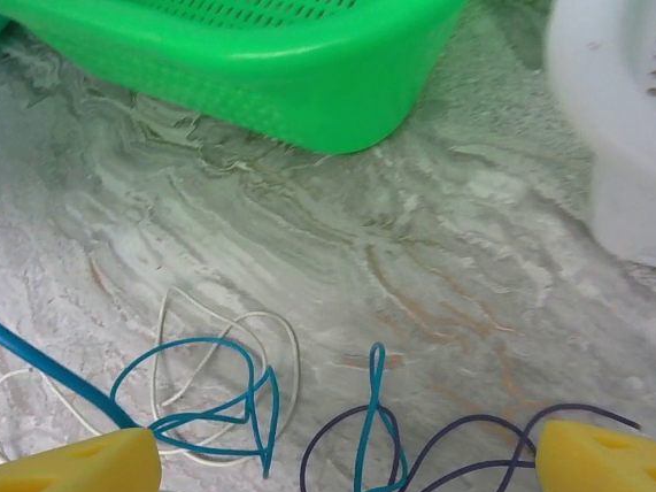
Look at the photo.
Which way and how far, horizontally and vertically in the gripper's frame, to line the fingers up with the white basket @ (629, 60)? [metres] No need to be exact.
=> right 0.05 metres, up 0.07 metres
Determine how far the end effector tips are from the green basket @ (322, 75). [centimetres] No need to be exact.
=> 9 centimetres
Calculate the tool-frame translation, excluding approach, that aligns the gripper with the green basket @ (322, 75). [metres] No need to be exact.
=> left 0.01 metres, up 0.07 metres
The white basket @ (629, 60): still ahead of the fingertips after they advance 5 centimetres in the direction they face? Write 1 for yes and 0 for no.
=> 0
